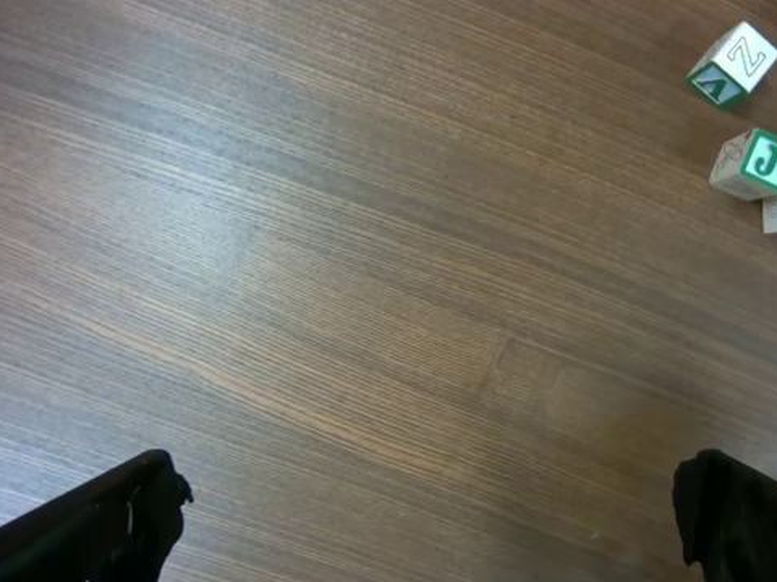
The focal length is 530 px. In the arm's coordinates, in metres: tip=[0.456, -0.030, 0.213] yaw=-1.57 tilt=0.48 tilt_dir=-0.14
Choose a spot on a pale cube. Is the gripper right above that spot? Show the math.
Pale cube: pixel (738, 59)
Going straight down, the gripper lands at: (408, 353)
Error right in the picture ≈ 0.190 m
Error up in the picture ≈ 0.176 m
Picture right, in the arm's axes = (cos(yaw), sin(yaw)) = (cos(-1.57), sin(-1.57)) = (0.001, -1.000)
Picture up, in the arm's axes = (-sin(yaw), cos(yaw)) = (1.000, 0.001)
Move = error right · picture right + error up · picture up = 0.190 · (0.001, -1.000) + 0.176 · (1.000, 0.001) = (0.176, -0.190) m
Goal = tip + move = (0.456, -0.030) + (0.176, -0.190) = (0.632, -0.220) m
Distance to move = √(0.176² + (-0.190)²) = 0.259 m
Lined up (within 0.02 m)? 0.259 ≥ 0.02, so no
